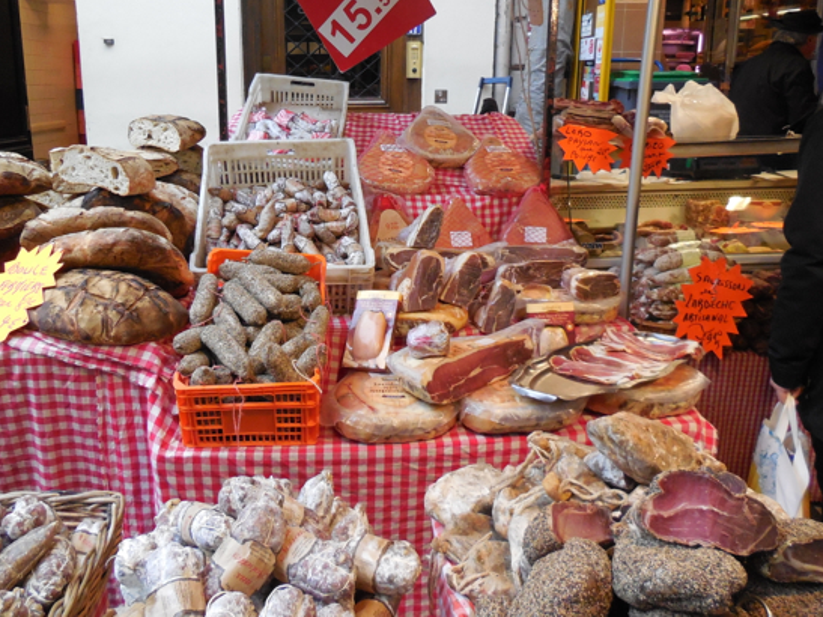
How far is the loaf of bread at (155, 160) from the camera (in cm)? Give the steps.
Edge pixels: (140, 148), (162, 177)
Physical span ≈ 18.3 cm
Span in pixels = √((162 − 140)² + (177 − 148)²) = 36 px
Focal length ≈ 670 px
Depth = focal length × physical span ÷ span in pixels = 670 × 18.3 ÷ 36 = 340.6 cm
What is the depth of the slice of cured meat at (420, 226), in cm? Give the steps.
Edge pixels: (401, 242), (442, 207)
Physical span ≈ 21.8 cm
Span in pixels = √((442 − 401)² + (242 − 207)²) = 54 px
Depth = focal length × physical span ÷ span in pixels = 670 × 21.8 ÷ 54 = 270.5 cm
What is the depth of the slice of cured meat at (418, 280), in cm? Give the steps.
Edge pixels: (418, 250), (418, 311)
Physical span ≈ 22.0 cm
Span in pixels = 311 − 250 = 61 px
Depth = focal length × physical span ÷ span in pixels = 670 × 22.0 ÷ 61 = 241.6 cm
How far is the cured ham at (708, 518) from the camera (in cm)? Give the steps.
Edge pixels: (639, 502), (778, 529)
Physical span ≈ 22.1 cm
Span in pixels = √((778 − 639)² + (529 − 502)²) = 142 px
Depth = focal length × physical span ÷ span in pixels = 670 × 22.1 ÷ 142 = 104.3 cm
